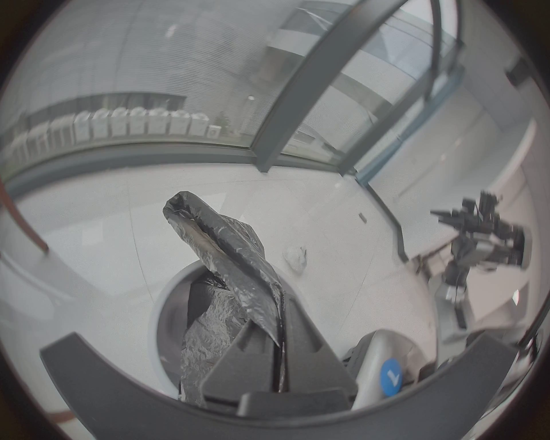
Of the spot at pixel (x=330, y=176) and the spot at pixel (x=326, y=106), the shallower in depth is the spot at pixel (x=326, y=106).
The segment joining the spot at pixel (x=361, y=102) and the spot at pixel (x=162, y=284) has a length of 171.9 centimeters.
Of the spot at pixel (x=372, y=216) and the spot at pixel (x=291, y=204), the one with the larger depth is the spot at pixel (x=372, y=216).
In camera coordinates, the spot at pixel (x=361, y=102) has a depth of 96.8 centimeters.
The z-distance from the camera to the spot at pixel (x=162, y=284) is 30.3 centimeters.
Taking depth into account, the spot at pixel (x=372, y=216) and the spot at pixel (x=368, y=127) are 108.2 centimeters apart.
